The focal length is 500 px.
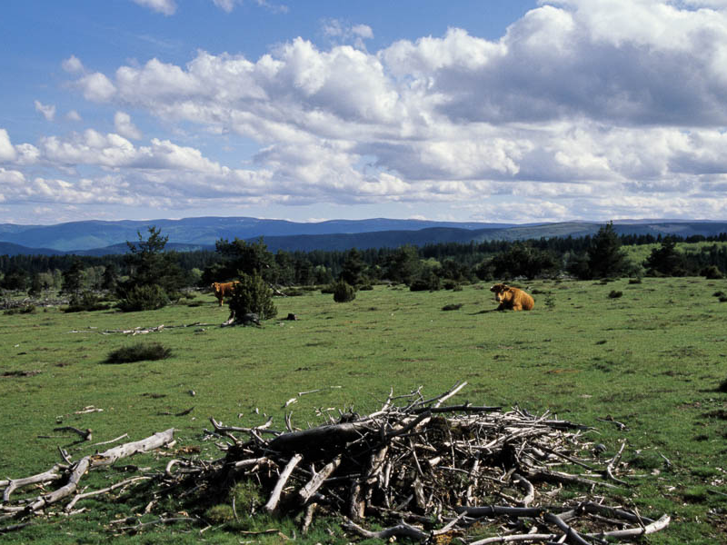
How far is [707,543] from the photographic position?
6546 mm

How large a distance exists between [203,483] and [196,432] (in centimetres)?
438

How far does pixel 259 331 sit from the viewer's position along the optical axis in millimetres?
32067

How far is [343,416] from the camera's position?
350 inches

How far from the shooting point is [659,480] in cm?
851

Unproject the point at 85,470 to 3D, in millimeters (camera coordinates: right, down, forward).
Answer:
(-5359, 3818, 9588)

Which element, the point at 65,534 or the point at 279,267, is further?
the point at 279,267

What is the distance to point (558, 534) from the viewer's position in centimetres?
674

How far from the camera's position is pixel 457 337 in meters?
26.5

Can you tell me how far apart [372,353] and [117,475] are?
14280 millimetres

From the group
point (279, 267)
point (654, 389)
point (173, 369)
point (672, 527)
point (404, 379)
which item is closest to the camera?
point (672, 527)

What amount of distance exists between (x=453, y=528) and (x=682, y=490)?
394 cm

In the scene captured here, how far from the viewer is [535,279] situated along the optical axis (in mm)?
79011

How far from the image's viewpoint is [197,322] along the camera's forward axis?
3759 cm

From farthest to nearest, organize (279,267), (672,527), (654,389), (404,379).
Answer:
(279,267), (404,379), (654,389), (672,527)

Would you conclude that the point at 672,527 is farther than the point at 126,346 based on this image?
No

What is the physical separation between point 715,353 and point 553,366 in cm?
607

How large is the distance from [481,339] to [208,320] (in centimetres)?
2219

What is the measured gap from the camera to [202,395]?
16589 millimetres

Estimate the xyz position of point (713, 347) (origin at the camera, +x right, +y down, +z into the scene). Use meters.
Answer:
(13.90, 2.99, 20.20)

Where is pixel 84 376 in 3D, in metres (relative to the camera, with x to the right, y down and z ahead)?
(-11.49, 4.30, 20.49)

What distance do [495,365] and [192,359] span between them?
13.9 meters
